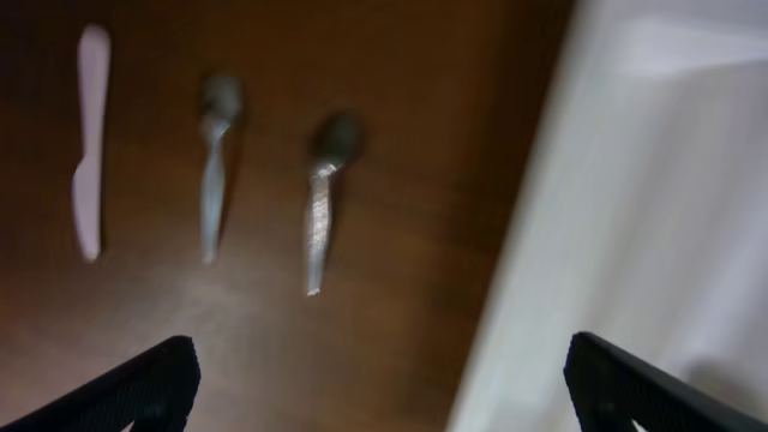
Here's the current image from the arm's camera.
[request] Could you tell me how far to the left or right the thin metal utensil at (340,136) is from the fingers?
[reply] left 1.1 in
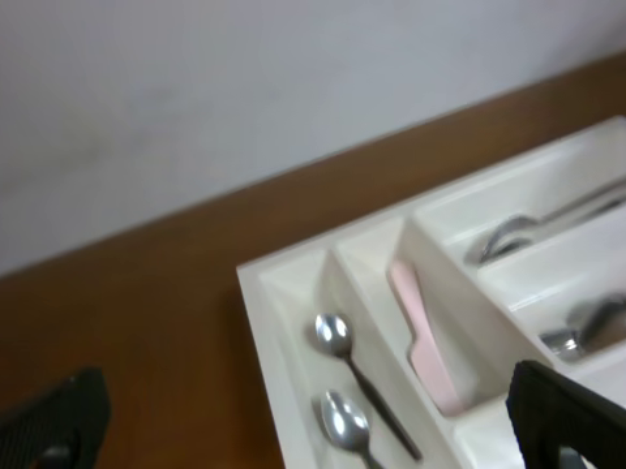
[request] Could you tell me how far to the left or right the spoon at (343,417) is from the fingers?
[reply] right 0.9 in
